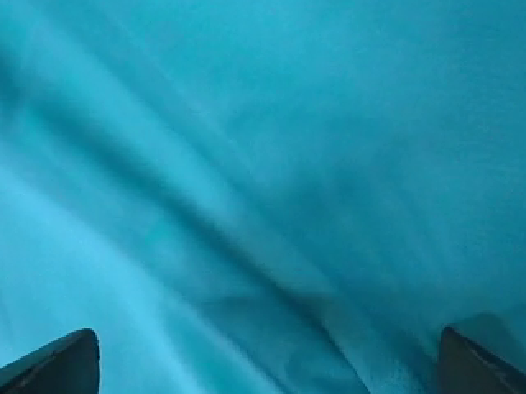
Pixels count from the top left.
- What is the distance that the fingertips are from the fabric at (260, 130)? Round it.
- 0.05 meters
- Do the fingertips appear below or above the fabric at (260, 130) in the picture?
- below
